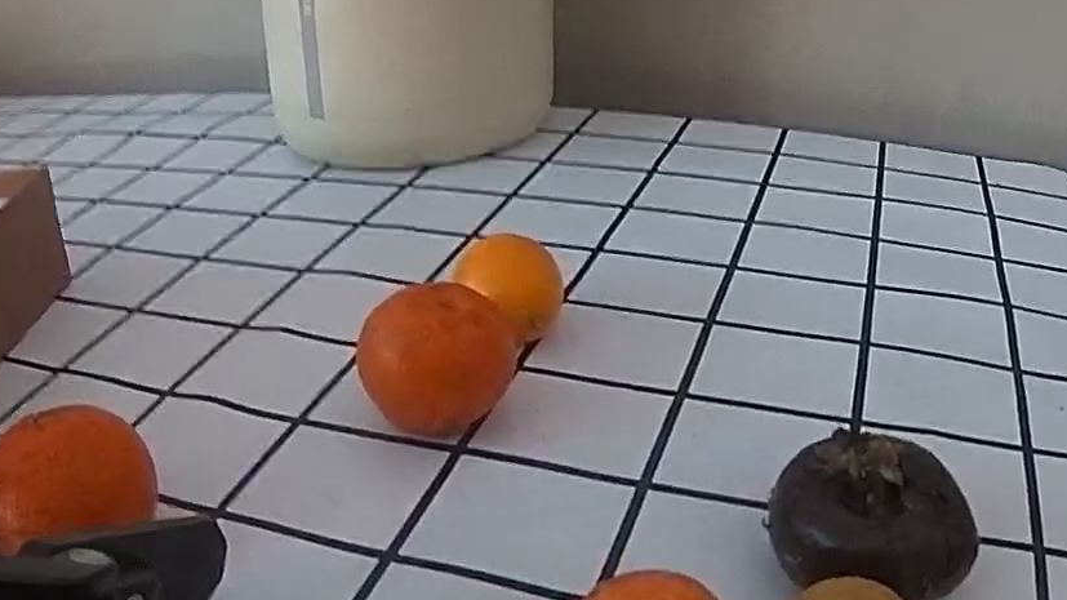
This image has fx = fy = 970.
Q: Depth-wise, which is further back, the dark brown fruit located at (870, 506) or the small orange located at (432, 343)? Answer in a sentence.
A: Between the dark brown fruit located at (870, 506) and the small orange located at (432, 343), the more distant from the lens is the small orange.
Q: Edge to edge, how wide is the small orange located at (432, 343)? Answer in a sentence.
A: The true width of the small orange located at (432, 343) is 3.8 centimetres.
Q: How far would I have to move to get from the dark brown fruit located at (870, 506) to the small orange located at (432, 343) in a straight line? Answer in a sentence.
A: As the crow flies, the dark brown fruit located at (870, 506) to the small orange located at (432, 343) is 10.9 centimetres.
